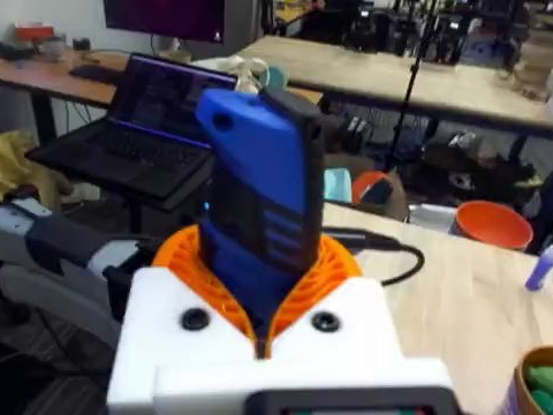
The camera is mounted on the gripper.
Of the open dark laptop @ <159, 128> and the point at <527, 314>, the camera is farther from the open dark laptop @ <159, 128>.
